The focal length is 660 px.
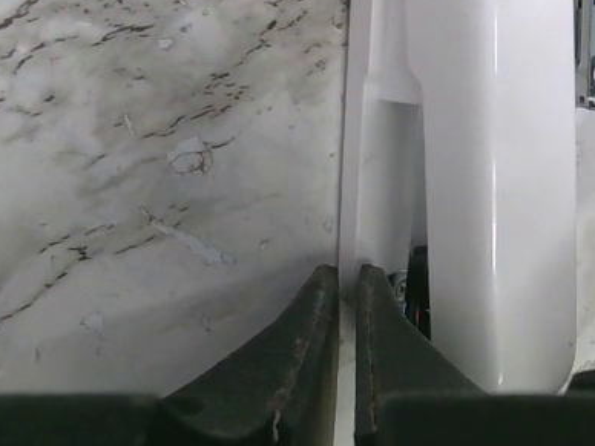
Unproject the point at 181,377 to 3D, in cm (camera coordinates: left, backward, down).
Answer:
(2.3, -14.1, 3.1)

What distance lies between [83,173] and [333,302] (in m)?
0.05

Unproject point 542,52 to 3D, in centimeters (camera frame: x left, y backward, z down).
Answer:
(-4.5, -11.7, -3.2)

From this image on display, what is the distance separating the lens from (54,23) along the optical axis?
0.11 meters

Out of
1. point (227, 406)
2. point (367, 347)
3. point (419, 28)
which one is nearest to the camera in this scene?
point (227, 406)

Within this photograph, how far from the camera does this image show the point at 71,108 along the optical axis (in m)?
0.12

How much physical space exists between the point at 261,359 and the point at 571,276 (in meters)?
0.07

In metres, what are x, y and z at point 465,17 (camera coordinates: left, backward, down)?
(-0.030, -0.113, -0.036)

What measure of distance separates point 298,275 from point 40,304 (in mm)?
53

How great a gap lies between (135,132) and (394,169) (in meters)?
0.06

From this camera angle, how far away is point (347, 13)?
14.2 cm

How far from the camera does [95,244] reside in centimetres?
12.4

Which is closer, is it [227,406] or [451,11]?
[227,406]

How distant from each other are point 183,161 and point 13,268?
0.03 m

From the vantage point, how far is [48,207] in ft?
0.39

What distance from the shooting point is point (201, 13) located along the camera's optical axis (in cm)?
12.4

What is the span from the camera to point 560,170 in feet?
0.41

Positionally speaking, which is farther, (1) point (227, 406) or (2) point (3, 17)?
(2) point (3, 17)

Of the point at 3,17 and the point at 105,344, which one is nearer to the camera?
the point at 3,17

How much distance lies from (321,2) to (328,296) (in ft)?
0.20

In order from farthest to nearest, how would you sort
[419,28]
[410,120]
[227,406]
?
[410,120], [419,28], [227,406]

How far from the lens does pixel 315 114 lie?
5.64 inches

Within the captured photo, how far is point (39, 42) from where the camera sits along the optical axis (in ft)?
0.36
